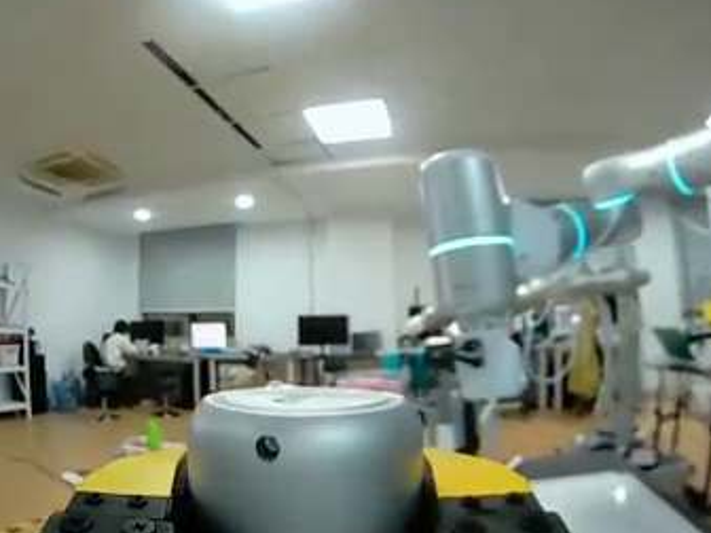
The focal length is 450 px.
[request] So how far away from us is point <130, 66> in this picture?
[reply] 2.353 m
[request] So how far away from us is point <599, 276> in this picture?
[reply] 1.879 m
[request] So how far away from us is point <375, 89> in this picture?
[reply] 2.979 m
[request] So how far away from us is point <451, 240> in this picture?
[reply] 0.491 m
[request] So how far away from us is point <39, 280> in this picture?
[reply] 4.301 m
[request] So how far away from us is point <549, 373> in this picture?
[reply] 4.623 m
